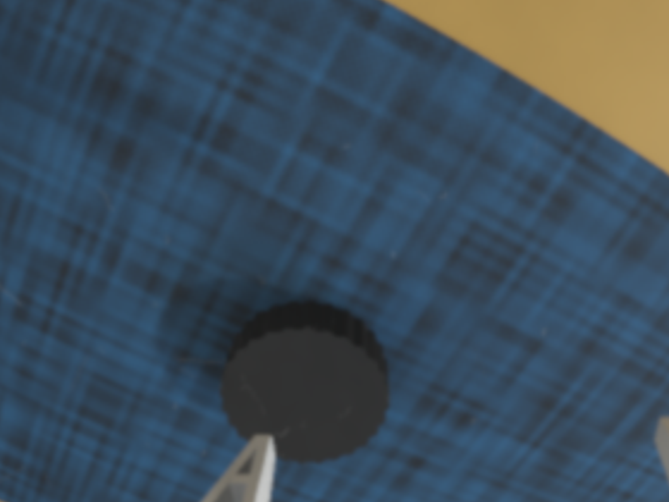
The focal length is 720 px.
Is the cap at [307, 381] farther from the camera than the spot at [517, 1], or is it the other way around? the cap at [307, 381]
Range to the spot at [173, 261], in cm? Close to 21.0 centimeters.
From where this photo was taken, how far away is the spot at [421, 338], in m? It's about 0.219 meters away.
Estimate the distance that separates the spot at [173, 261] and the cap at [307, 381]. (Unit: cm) It's about 5.3 centimeters.
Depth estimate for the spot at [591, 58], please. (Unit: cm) About 18.1 centimeters from the camera.
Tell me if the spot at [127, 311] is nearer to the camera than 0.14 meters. no
